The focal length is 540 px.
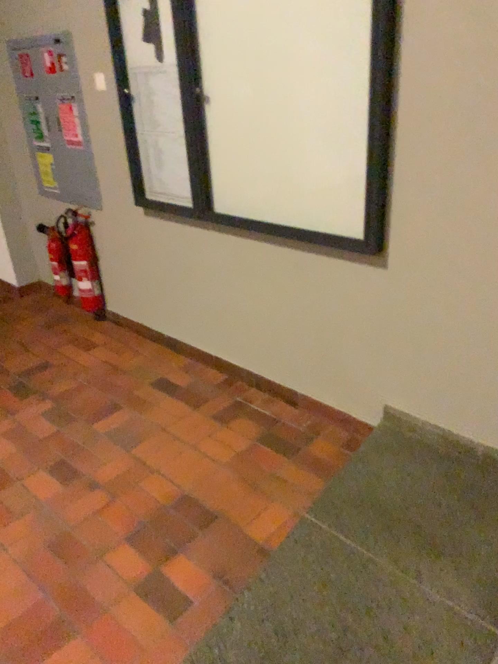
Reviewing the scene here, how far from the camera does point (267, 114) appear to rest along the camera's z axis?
7.15ft

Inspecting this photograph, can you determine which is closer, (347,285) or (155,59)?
(347,285)

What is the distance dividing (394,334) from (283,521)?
2.72 ft

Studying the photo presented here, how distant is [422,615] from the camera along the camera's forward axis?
1.49 meters

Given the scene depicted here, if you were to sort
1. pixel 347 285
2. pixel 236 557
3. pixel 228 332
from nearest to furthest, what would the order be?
pixel 236 557 → pixel 347 285 → pixel 228 332

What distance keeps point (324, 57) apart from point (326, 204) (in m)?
0.52

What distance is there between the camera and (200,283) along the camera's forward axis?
290 cm

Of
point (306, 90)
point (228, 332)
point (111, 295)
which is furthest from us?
point (111, 295)

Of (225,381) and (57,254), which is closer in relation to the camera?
(225,381)

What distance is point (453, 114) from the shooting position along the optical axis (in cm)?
167

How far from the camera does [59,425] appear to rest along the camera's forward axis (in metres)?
2.66

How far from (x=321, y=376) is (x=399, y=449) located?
1.68ft

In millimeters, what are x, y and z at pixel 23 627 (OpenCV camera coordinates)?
(-703, 948, 1704)

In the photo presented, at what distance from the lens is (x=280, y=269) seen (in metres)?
2.45

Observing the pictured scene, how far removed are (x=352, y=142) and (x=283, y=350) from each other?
1043 mm

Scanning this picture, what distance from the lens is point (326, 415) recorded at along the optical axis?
2547mm

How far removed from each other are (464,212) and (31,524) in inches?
76.0

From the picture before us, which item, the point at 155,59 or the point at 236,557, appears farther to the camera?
the point at 155,59

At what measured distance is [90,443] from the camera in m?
2.52

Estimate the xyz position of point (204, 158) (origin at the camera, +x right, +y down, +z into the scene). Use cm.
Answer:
(-20, -76, 249)

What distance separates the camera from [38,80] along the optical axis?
335 centimetres

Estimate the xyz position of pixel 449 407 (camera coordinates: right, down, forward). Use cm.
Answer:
(76, 31, 207)

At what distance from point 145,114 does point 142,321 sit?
1.28 meters
